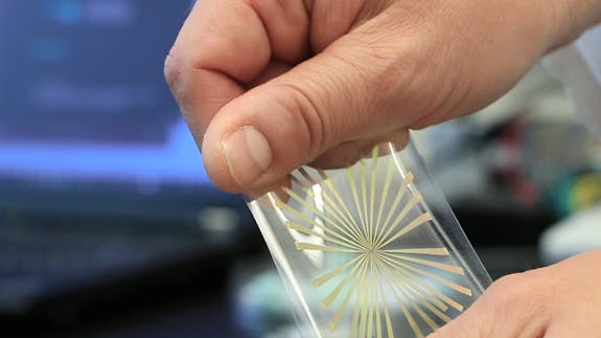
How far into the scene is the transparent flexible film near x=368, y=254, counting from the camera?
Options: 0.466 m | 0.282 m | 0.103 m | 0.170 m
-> 0.466 m
